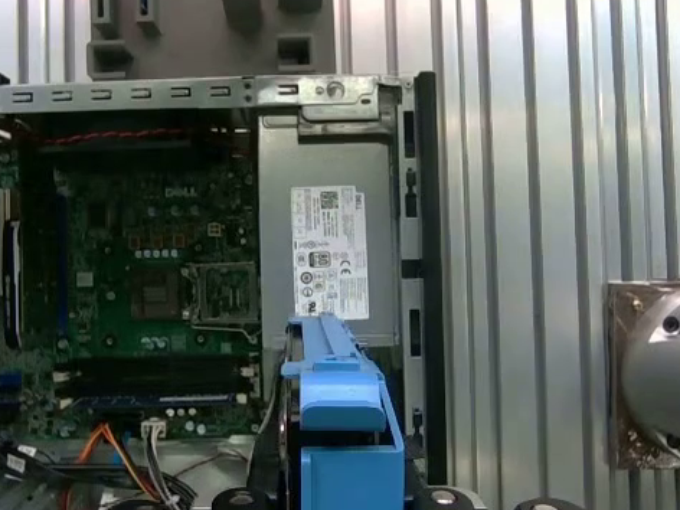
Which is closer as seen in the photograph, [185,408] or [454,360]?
[185,408]

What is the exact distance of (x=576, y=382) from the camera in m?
0.513

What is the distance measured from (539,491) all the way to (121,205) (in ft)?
1.416

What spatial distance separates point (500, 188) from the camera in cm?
50.6

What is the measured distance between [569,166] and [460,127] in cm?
10.2

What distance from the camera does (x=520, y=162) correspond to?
50.8 cm

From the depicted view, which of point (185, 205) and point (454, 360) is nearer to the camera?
point (185, 205)

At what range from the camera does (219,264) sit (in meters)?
0.459

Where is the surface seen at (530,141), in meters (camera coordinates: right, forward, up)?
(0.165, 0.508, 0.099)

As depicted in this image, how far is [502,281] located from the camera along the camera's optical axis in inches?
19.93

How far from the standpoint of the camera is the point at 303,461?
4.65 inches

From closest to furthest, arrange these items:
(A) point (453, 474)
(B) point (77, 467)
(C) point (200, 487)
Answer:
(B) point (77, 467)
(C) point (200, 487)
(A) point (453, 474)

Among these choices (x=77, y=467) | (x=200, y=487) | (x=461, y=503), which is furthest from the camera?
(x=200, y=487)

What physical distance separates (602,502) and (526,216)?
256mm

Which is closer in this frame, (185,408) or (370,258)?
(370,258)

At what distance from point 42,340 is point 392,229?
0.305 m

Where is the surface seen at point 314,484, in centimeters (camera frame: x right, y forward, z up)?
(-0.5, 11.8, -4.7)

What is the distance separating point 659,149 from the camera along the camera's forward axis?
51.9 centimetres

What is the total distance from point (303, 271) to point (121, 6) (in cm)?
30.7

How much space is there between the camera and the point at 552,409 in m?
0.511

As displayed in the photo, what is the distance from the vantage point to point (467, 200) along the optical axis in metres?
0.504

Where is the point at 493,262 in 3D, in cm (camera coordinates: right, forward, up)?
(13.2, 50.8, -0.7)
